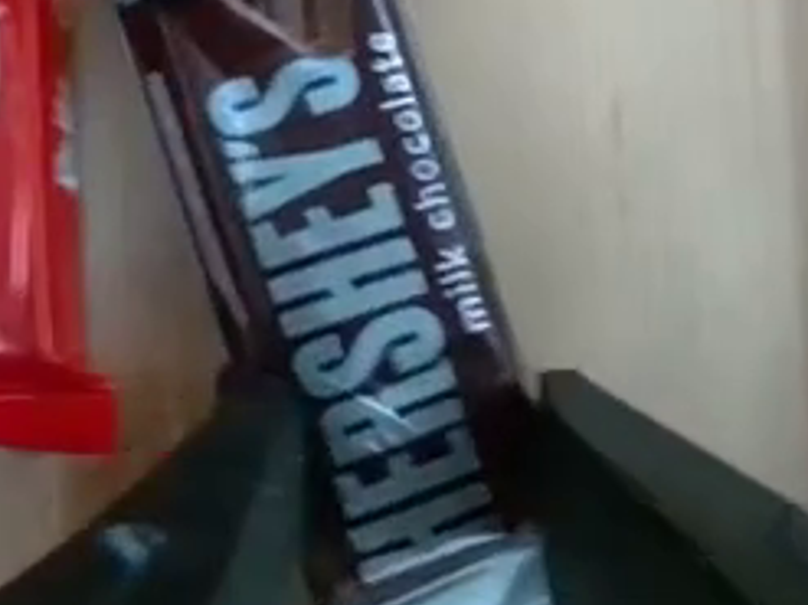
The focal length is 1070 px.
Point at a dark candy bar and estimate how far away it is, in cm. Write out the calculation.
Pixel: (269, 44)
Opposite edges: (226, 343), (487, 268)
Size in the image = √((487 − 226)² + (343 − 268)²) = 272 px
Actual size ≈ 2.3 cm
Depth = focal length × actual size ÷ size in the image = 1070 × 2.3 ÷ 272 = 9.0 cm
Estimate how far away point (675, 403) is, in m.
0.09
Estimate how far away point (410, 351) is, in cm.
8.7
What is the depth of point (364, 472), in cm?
8.7
